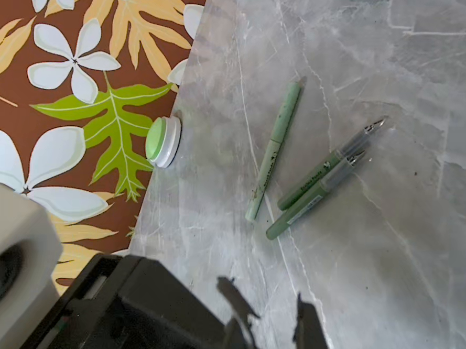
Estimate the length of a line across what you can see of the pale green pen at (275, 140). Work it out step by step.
Physical size ~ 14.0 cm
Edges: (248, 220), (297, 79)
Size in the image = sqrt((297 - 248)**2 + (220 - 79)**2) = 149 px
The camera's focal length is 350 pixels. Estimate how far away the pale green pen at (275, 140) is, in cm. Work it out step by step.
Distance = focal length * physical size / size in the image = 350 * 14.0 / 149 = 32.9 cm
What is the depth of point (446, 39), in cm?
23.4
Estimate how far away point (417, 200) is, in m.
0.221
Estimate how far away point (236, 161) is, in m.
0.422
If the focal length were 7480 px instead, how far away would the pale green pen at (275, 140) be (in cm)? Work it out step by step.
Distance = focal length * physical size / size in the image = 7480 * 14.0 / 149 = 702.8 cm
